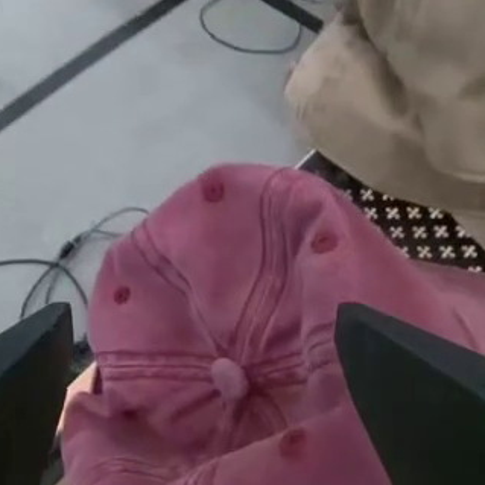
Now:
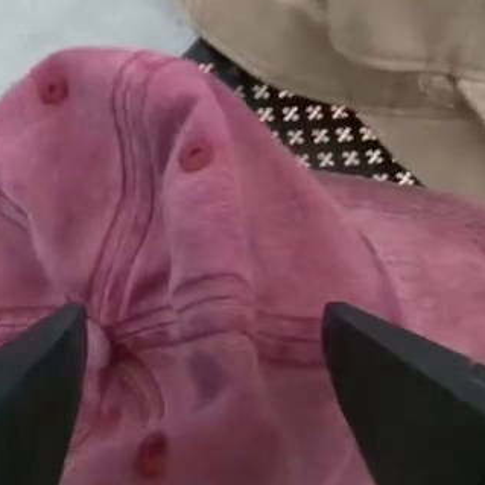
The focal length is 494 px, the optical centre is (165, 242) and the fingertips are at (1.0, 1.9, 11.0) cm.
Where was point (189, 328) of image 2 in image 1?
[317, 359]
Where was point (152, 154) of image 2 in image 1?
[287, 241]
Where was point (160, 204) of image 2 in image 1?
[293, 276]
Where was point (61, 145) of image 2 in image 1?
[218, 230]
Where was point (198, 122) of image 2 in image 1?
[326, 219]
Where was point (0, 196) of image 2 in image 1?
[168, 266]
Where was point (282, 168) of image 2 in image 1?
[386, 255]
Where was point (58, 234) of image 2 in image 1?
[212, 296]
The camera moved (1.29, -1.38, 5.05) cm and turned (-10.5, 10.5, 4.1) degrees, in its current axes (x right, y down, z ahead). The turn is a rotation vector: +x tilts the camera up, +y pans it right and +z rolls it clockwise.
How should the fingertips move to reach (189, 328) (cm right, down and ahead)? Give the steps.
Same point in image 1: (317, 359)
Lens distortion: small
Corrected for the turn = (317, 359) rotated by (10.5, -10.5, -4.1) degrees = (224, 256)
Shift in y = 256 - 328 = -72 px
Pixels from centre = 256 - 242 = 14 px
Depth = (focal length · move down - pixels from centre · move ahead) / shift = (494 · (-1.38) - 14 · 5.05) / (-72) = (-681.72 - 70.7) / (-72) = -752.42 / (-72) = 10.5 cm
Right of the camera = (x - centre x) · depth / focal length = (189 - 165) · 10.5 / 494 = 0.5 cm
Down from the camera = (y - centre y) · depth / focal length = (328 - 242) · 10.5 / 494 = 1.8 cm
Offset = (right, down, depth) - fingertips = (0.5, 1.8, 10.5) - (1.0, 1.9, 11.0) = (-0.5, -0.1, -0.5) cm
If I closed now, would that point be between the fingertips? yes
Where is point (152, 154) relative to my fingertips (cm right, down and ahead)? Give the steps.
Same point in image 1: (287, 241)
Lens distortion: small
Corrected for the turn = (287, 241) rotated by (10.5, -10.5, -4.1) degrees = (192, 145)
Shift in x = 192 - 152 = 40 px
Pixels from centre = 192 - 165 = 27 px
Depth = (focal length · move right - pixels from centre · move ahead) / shift = (494 · 1.29 - 27 · 5.05) / 40 = (637.26 - 136.35) / 40 = 500.91 / 40 = 12.5 cm
Right of the camera = (x - centre x) · depth / focal length = (152 - 165) · 12.5 / 494 = -0.3 cm
Down from the camera = (y - centre y) · depth / focal length = (154 - 242) · 12.5 / 494 = -2.2 cm
Offset = (right, down, depth) - fingertips = (-0.3, -2.2, 12.5) - (1.0, 1.9, 11.0) = (-1.3, -4.1, 1.5) cm
If I closed now, would that point be between the fingertips? no
